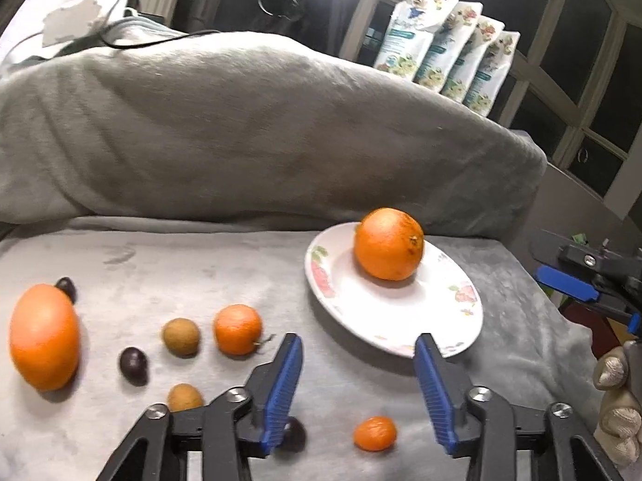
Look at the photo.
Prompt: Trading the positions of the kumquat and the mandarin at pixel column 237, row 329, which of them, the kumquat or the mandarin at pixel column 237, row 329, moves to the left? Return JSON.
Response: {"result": "the kumquat"}

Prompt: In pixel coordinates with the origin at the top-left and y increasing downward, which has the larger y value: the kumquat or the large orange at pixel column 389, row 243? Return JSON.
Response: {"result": "the kumquat"}

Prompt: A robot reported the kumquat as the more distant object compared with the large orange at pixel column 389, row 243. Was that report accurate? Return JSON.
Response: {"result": "no"}

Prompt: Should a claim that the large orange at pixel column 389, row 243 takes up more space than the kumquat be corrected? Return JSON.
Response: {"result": "no"}

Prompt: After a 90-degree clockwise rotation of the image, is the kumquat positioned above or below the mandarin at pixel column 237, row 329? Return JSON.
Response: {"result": "below"}

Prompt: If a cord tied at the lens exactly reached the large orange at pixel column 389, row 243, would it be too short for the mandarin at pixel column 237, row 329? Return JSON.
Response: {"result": "no"}

